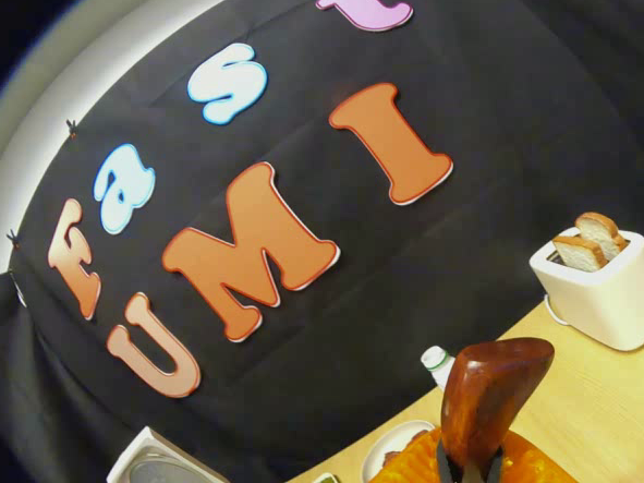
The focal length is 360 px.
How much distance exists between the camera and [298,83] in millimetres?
772

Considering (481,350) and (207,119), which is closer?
(481,350)

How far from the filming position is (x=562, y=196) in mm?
684

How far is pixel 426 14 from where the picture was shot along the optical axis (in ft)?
2.32

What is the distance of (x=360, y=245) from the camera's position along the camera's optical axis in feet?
2.54

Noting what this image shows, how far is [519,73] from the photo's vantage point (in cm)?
67.6

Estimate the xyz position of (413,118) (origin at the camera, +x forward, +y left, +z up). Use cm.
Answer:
(73.4, -18.5, 32.1)

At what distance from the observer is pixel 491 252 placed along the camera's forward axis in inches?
28.59

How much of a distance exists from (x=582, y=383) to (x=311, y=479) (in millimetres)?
740

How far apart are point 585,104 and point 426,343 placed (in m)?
0.82

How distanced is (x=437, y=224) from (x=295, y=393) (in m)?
0.60

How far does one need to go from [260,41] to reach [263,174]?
423mm

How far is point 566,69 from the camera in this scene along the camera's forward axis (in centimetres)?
64.7

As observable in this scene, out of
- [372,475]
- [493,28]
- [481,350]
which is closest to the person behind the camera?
[481,350]

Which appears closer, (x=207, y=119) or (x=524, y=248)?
(x=524, y=248)

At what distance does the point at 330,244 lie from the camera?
30.80 inches

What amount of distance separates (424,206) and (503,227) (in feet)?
0.64

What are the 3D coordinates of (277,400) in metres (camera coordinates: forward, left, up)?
(0.845, 0.154, -0.459)

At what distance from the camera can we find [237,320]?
0.83 meters

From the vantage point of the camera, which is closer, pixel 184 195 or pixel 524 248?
pixel 524 248

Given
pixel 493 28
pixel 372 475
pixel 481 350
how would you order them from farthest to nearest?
1. pixel 493 28
2. pixel 372 475
3. pixel 481 350

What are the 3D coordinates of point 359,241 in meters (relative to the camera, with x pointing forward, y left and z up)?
(0.774, -0.082, 0.000)

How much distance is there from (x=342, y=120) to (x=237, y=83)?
1.043ft
